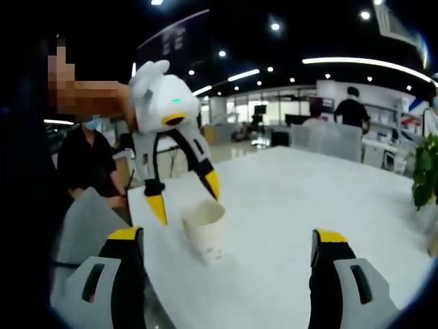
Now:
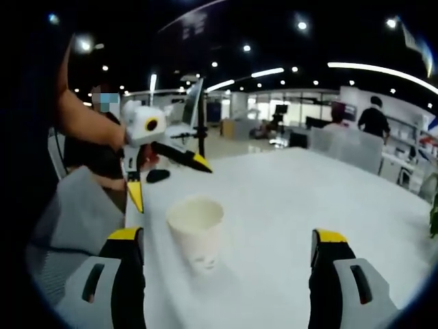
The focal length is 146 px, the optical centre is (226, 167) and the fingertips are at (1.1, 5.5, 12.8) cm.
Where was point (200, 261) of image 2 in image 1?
[210, 251]
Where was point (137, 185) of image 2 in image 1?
[157, 197]
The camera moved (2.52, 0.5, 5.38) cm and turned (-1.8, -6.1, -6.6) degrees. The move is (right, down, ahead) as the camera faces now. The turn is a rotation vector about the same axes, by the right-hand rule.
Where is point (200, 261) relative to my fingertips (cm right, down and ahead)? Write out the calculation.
In image 1: (210, 251)
Lens distortion: too large to triangulate
Depth: about 16.4 cm
Right of the camera: about -3.5 cm
Down from the camera: about 12.7 cm
From the fingertips = (right, down, depth) - fingertips = (-3.5, 12.7, 16.4) - (1.1, 5.5, 12.8) = (-4.6, 7.2, 3.6) cm
Between the fingers? no
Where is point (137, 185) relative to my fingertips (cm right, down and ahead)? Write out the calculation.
In image 1: (157, 197)
Lens distortion: too large to triangulate
Depth: about 19.0 cm
Right of the camera: about -13.5 cm
Down from the camera: about 2.8 cm
From the fingertips = (right, down, depth) - fingertips = (-13.5, 2.8, 19.0) - (1.1, 5.5, 12.8) = (-14.6, -2.7, 6.2) cm
Between the fingers? no
